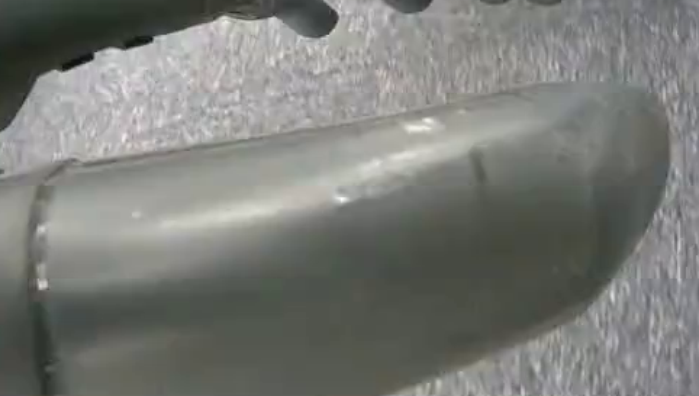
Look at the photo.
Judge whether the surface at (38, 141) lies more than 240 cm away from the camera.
No.
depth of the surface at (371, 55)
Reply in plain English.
That's 96 cm.
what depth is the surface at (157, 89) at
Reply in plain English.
The surface at (157, 89) sits about 130 cm away.
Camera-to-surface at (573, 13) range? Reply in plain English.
It's 78 cm away.
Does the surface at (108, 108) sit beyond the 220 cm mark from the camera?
No.
